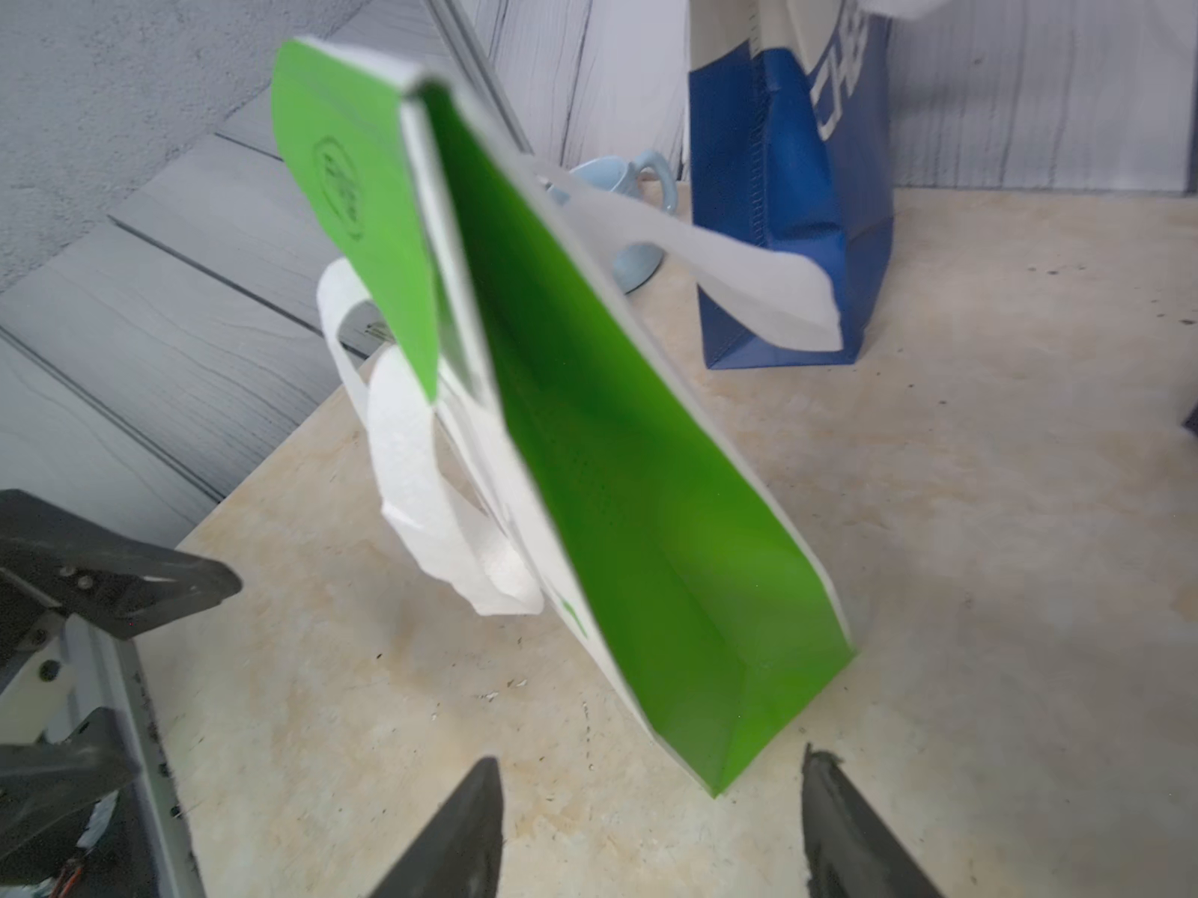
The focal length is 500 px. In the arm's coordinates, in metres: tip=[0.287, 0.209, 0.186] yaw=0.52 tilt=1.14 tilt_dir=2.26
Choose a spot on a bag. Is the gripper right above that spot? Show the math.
Bag: pixel (792, 182)
Spot straight below the gripper: (789, 835)
Offset right in the picture ≈ 0.059 m
Offset up in the picture ≈ 0.283 m
Picture right, in the arm's axes = (cos(yaw), sin(yaw)) = (cos(0.52), sin(0.52)) = (0.868, 0.497)
Picture up, in the arm's axes = (-sin(yaw), cos(yaw)) = (-0.497, 0.868)
Move = offset right × picture right + offset up × picture up = 0.059 × (0.868, 0.497) + 0.283 × (-0.497, 0.868) = (-0.089, 0.275) m
Goal = tip + move = (0.287, 0.209) + (-0.089, 0.275) = (0.198, 0.484) m
Length of the move = √((-0.089)² + 0.275²) = 0.289 m
Lined up (within 0.02 m)? 0.289 ≥ 0.02, so no
